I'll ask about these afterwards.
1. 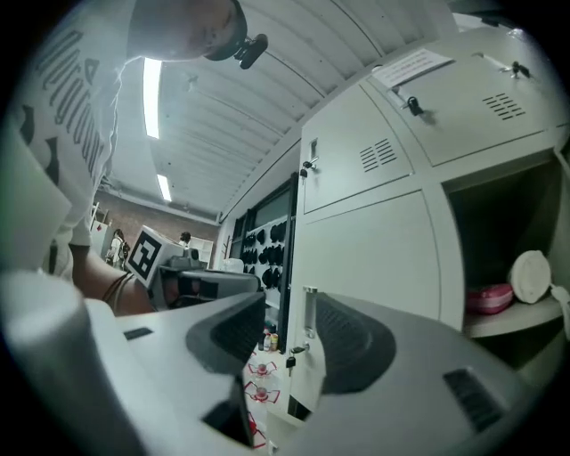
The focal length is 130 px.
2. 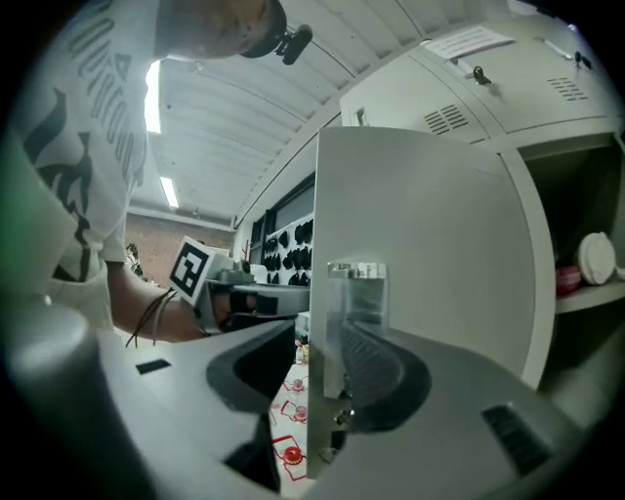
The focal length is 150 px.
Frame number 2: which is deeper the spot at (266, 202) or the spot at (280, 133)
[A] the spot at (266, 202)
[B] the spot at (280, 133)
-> A
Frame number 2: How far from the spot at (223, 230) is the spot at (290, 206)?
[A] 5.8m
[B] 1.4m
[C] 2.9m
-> C
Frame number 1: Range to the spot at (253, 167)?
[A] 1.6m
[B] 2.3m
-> B
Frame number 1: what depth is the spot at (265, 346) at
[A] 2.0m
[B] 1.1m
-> B
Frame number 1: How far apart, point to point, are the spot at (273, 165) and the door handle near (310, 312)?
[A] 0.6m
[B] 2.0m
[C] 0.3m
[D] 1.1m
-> B
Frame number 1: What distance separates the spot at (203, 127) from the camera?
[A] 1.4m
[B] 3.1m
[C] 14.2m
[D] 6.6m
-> A
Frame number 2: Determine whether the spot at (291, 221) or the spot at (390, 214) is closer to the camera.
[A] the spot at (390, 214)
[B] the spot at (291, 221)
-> A
